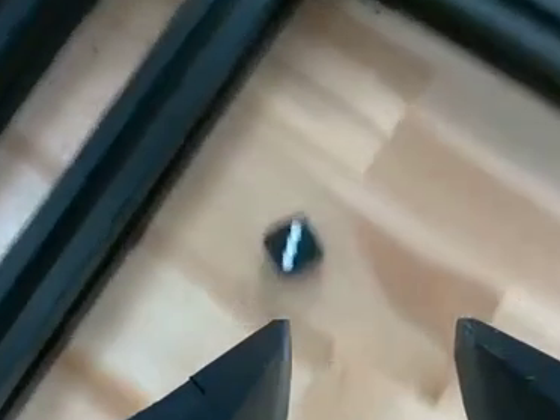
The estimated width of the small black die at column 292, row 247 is 0.014 m.
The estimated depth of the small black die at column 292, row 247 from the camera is 0.133 m.
